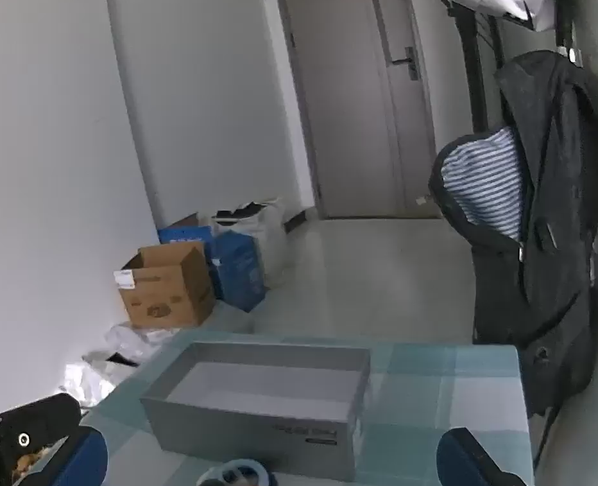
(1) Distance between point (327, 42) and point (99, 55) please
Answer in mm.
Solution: 1576 millimetres
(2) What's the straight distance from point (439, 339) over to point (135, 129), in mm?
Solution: 1304 millimetres
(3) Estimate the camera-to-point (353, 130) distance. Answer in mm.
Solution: 2474 millimetres
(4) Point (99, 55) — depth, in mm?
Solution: 1161 millimetres
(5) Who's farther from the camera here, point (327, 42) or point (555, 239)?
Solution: point (327, 42)
